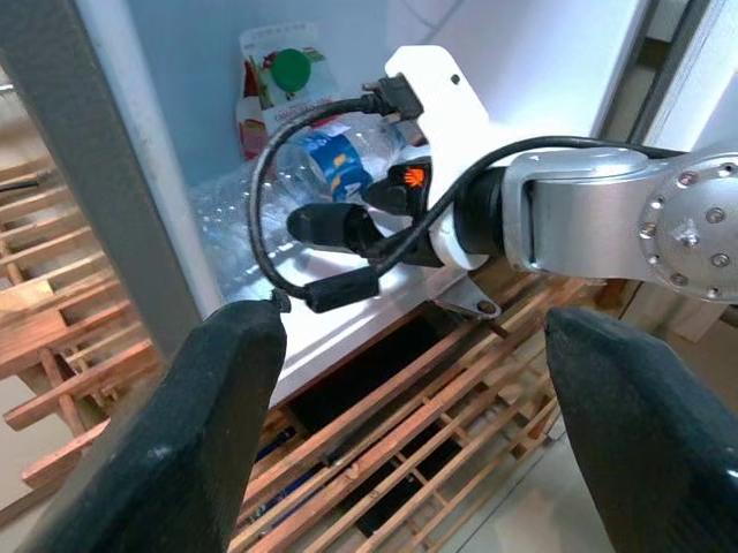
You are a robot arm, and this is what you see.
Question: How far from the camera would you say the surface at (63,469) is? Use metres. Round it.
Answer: About 0.26 metres.

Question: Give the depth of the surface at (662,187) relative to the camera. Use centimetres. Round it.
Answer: 17 centimetres or so.

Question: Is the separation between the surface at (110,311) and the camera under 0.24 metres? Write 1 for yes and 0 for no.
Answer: 0

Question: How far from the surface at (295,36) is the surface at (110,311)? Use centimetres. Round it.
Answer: It's about 25 centimetres.

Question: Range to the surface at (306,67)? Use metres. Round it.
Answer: Maybe 0.35 metres.

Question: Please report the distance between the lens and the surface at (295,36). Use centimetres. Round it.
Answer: That's 34 centimetres.

